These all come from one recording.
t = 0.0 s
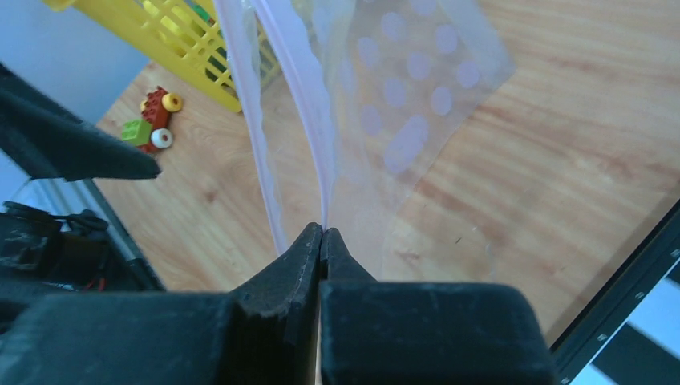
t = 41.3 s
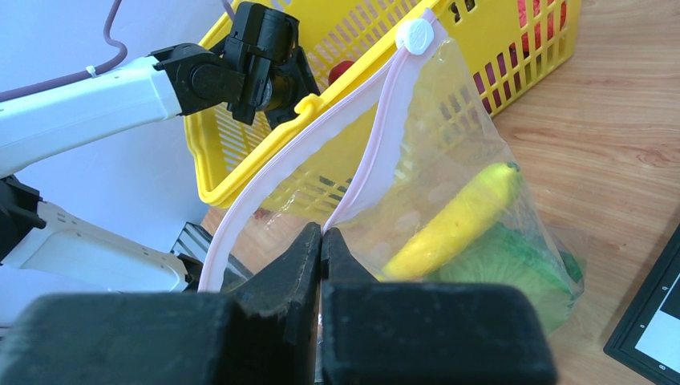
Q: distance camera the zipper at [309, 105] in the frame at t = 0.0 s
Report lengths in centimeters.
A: 16.4
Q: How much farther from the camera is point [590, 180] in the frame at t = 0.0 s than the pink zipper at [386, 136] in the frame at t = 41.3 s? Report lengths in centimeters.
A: 13.0
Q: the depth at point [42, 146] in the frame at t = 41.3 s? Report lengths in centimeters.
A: 31.1
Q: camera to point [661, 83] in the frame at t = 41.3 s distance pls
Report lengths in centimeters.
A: 36.0
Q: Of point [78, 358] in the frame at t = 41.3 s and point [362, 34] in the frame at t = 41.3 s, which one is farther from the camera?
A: point [362, 34] in the frame at t = 41.3 s
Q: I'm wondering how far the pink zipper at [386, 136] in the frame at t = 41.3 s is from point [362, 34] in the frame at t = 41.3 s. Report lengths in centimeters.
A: 49.4
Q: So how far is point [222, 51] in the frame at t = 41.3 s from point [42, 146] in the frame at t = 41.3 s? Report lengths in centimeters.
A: 21.8
